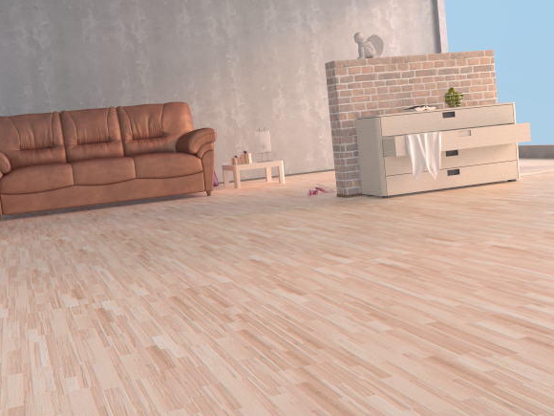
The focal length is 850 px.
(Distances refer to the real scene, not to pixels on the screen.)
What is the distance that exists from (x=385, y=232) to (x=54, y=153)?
4.87 m

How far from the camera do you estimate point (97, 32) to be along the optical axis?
9.49m

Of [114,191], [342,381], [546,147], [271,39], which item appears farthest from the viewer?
[271,39]

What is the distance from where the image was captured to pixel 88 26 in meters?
9.46

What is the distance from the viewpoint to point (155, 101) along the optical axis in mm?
9719

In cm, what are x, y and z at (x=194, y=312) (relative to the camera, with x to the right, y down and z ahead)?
(-28, 35, 287)

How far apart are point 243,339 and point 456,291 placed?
0.77 meters

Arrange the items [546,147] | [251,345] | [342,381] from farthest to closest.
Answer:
[546,147] > [251,345] > [342,381]

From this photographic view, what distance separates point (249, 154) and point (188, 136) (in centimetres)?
102

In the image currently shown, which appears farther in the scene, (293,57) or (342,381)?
(293,57)

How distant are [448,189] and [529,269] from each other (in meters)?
3.40

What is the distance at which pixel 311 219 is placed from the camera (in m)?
5.30

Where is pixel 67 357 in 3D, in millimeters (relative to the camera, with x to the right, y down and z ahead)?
(-593, 423, 2441)

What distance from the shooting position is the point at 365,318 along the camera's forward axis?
8.25 ft

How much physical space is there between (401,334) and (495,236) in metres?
1.69

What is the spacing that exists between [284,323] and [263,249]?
1650mm

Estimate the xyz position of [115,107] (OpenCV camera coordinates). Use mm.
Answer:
(-1650, -1026, 8731)

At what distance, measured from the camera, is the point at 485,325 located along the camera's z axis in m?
2.29

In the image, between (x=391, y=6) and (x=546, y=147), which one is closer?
(x=546, y=147)

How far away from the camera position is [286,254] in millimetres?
3937

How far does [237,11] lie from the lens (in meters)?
9.94

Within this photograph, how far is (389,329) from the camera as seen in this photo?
236cm

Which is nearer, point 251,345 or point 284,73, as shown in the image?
point 251,345
